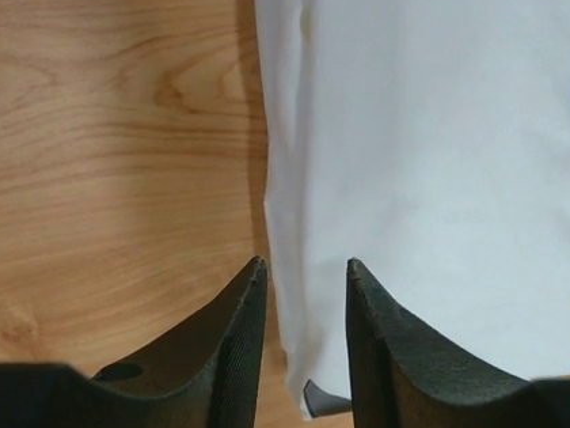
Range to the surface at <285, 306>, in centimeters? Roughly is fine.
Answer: I'd estimate 20 centimeters.
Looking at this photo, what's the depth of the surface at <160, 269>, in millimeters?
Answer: The camera is 208 millimeters from the surface at <160, 269>.
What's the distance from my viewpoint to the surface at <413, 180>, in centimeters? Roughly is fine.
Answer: 17 centimeters.
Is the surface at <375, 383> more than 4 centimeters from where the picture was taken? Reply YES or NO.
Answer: YES.
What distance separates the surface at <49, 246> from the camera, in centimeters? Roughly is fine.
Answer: Looks like 19 centimeters.
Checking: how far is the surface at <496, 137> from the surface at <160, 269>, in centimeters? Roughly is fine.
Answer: About 13 centimeters.
